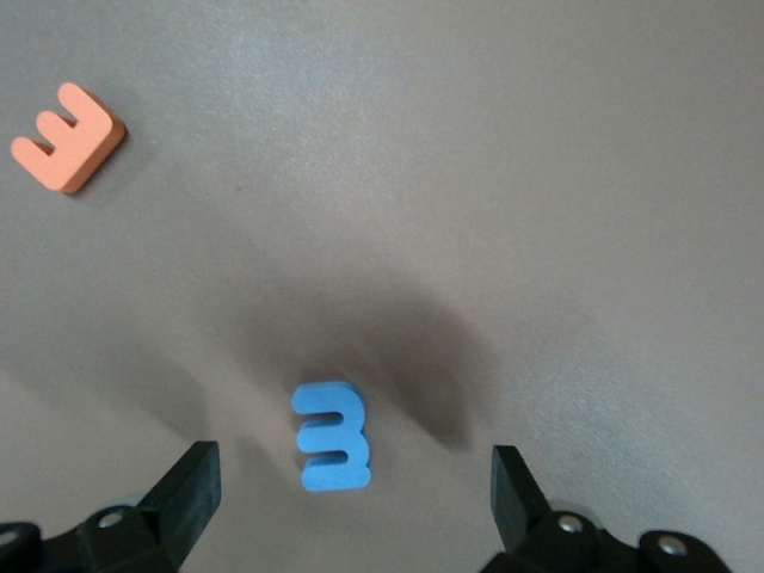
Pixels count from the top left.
**Does a band rising from the image's bottom edge touch the small blue letter at [340, 470] before it touches the orange letter at [84, 143]?**
yes

**Would a hand coming straight in from the right edge of the frame pass the small blue letter at [340, 470]'s horizontal position before reaching the orange letter at [84, 143]'s?**
yes

**The orange letter at [84, 143] lands on which side, left or right, if the image is flipped side-to-side?**
right

